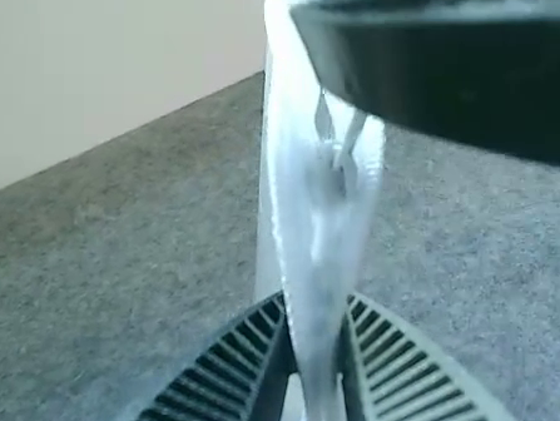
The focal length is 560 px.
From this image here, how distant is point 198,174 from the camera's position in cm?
42.3

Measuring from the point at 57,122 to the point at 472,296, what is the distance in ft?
1.201

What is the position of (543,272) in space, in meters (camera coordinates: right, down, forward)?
(0.154, 0.036, 0.321)

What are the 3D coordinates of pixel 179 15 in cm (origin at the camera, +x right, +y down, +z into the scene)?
(-8.6, -16.8, 49.9)

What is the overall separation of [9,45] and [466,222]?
1.172ft

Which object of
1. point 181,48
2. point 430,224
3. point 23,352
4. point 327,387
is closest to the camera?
point 327,387

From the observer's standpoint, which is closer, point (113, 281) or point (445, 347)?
point (445, 347)

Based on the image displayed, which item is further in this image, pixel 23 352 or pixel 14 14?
pixel 14 14

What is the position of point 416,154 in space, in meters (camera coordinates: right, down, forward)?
(0.100, -0.041, 0.409)

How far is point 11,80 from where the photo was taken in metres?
0.457

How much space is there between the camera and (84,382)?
311mm

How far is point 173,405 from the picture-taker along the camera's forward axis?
9.8 cm

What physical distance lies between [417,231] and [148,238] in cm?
17.7

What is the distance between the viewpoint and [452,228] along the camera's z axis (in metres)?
0.354

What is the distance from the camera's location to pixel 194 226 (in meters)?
0.385

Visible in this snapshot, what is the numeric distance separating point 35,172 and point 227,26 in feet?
0.692

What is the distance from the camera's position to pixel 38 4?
0.437m

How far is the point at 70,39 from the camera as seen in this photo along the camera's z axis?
0.462m

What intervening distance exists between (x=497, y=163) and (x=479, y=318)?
13.4 centimetres

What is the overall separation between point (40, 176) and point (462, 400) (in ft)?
1.364

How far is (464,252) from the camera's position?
1.112 ft

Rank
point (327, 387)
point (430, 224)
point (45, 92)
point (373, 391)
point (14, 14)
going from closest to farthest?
1. point (373, 391)
2. point (327, 387)
3. point (430, 224)
4. point (14, 14)
5. point (45, 92)

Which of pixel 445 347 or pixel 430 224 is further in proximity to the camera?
pixel 430 224
